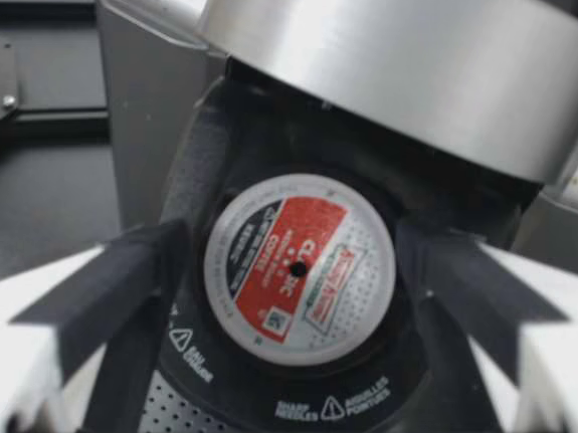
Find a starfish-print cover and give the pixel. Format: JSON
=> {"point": null}
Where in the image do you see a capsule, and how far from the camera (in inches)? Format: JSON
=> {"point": [299, 270], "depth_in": 6.7}
